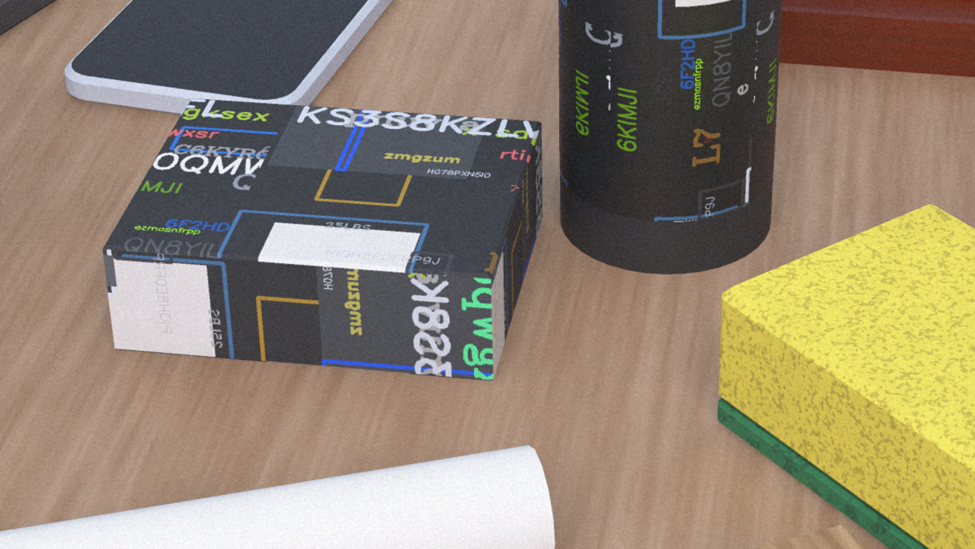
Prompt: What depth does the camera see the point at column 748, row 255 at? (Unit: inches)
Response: ~23.4 in.

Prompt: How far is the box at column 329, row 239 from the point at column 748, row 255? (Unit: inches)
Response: ~4.3 in.

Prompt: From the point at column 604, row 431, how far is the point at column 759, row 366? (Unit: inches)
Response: ~1.6 in.

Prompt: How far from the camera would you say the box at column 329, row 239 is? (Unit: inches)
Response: ~21.7 in.

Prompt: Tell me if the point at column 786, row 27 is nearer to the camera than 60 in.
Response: Yep.

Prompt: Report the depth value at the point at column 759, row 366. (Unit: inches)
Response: ~20.2 in.

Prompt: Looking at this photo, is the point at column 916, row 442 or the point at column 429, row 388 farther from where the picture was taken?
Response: The point at column 429, row 388.

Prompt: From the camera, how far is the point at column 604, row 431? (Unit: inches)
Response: ~21.0 in.

